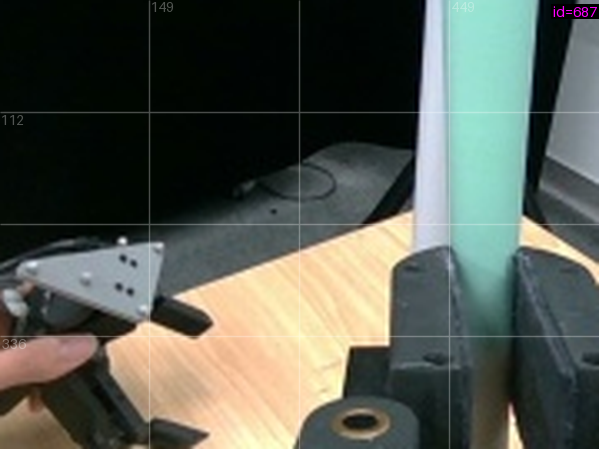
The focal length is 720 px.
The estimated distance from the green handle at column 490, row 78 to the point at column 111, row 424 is 0.40 metres.
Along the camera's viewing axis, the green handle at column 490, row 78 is 0.08 metres out.
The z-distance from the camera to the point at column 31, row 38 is 1.45 metres.
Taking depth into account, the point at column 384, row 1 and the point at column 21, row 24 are 0.83 metres apart.
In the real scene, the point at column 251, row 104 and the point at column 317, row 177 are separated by 0.32 metres, point to point.
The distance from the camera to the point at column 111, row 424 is 0.44 metres.
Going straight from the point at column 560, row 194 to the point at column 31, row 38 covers 1.31 metres.
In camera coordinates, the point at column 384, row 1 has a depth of 1.81 metres.
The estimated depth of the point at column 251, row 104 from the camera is 1.75 metres.
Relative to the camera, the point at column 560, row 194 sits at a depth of 1.91 metres.
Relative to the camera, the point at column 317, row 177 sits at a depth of 1.98 metres.
